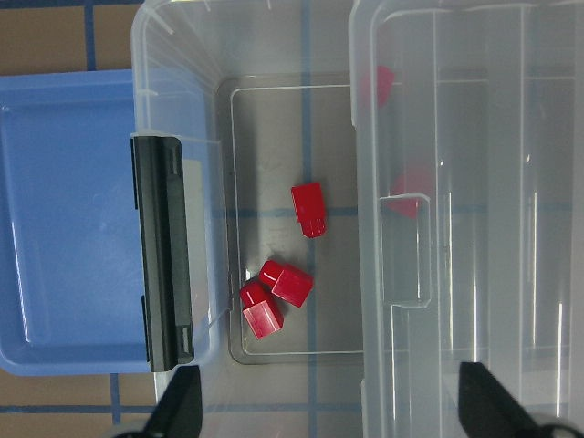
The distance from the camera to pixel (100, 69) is 469 millimeters.
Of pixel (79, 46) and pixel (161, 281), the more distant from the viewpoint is pixel (79, 46).
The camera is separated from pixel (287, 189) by 476 millimeters.
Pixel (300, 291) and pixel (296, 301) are 12 millimeters apart.
